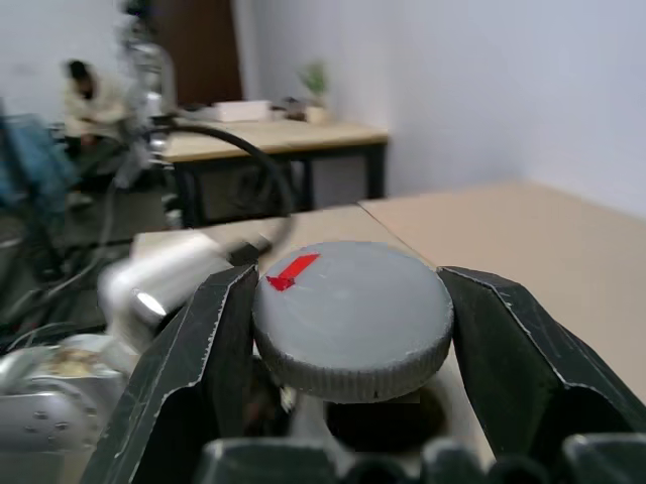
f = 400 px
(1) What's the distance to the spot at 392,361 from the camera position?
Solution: The depth is 7.7 cm.
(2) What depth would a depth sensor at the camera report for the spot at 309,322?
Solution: It's 8.7 cm away.
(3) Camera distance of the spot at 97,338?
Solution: Approximately 25.4 cm.
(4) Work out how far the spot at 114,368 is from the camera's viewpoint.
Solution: Looks like 23.5 cm.
